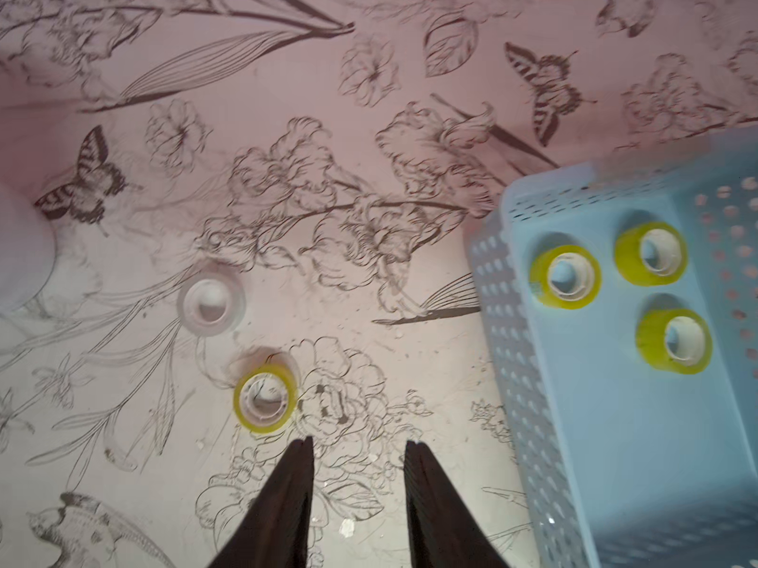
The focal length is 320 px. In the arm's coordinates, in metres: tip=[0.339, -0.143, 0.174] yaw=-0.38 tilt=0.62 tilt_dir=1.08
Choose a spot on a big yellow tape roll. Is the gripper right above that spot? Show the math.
Big yellow tape roll: at (567, 292)
Where the gripper would land: (346, 377)
Offset right in the picture ≈ 0.187 m
Offset up in the picture ≈ 0.063 m
Picture right, in the arm's axes = (cos(yaw), sin(yaw)) = (cos(-0.38), sin(-0.38)) = (0.929, -0.371)
Picture up, in the arm's axes = (-sin(yaw), cos(yaw)) = (0.371, 0.929)
Move = offset right * picture right + offset up * picture up = 0.187 * (0.929, -0.371) + 0.063 * (0.371, 0.929) = (0.197, -0.011) m
Goal = tip + move = (0.339, -0.143) + (0.197, -0.011) = (0.536, -0.154) m
Distance to move = sqrt(0.197^2 + (-0.011)^2) = 0.197 m
Lined up (within 0.02 m)? 0.197 >= 0.02, so no
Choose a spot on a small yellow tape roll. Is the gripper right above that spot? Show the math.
Small yellow tape roll: at (674, 344)
Where the gripper would land: (346, 377)
Offset right in the picture ≈ 0.277 m
Offset up in the picture ≈ 0.021 m
Picture right, in the arm's axes = (cos(yaw), sin(yaw)) = (cos(-0.38), sin(-0.38)) = (0.929, -0.371)
Picture up, in the arm's axes = (-sin(yaw), cos(yaw)) = (0.371, 0.929)
Move = offset right * picture right + offset up * picture up = 0.277 * (0.929, -0.371) + 0.021 * (0.371, 0.929) = (0.265, -0.083) m
Goal = tip + move = (0.339, -0.143) + (0.265, -0.083) = (0.604, -0.226) m
Distance to move = sqrt(0.265^2 + (-0.083)^2) = 0.278 m
Lined up (within 0.02 m)? 0.278 >= 0.02, so no
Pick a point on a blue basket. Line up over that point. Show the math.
Blue basket: at (674, 470)
Where the gripper would land: (346, 377)
Offset right in the picture ≈ 0.266 m
Offset up in the picture ≈ -0.073 m
Picture right, in the arm's axes = (cos(yaw), sin(yaw)) = (cos(-0.38), sin(-0.38)) = (0.929, -0.371)
Picture up, in the arm's axes = (-sin(yaw), cos(yaw)) = (0.371, 0.929)
Move = offset right * picture right + offset up * picture up = 0.266 * (0.929, -0.371) + (-0.073) * (0.371, 0.929) = (0.220, -0.167) m
Goal = tip + move = (0.339, -0.143) + (0.220, -0.167) = (0.559, -0.310) m
Distance to move = sqrt(0.220^2 + (-0.167)^2) = 0.276 m
Lined up to begin with (within 0.02 m)? 0.276 >= 0.02, so no
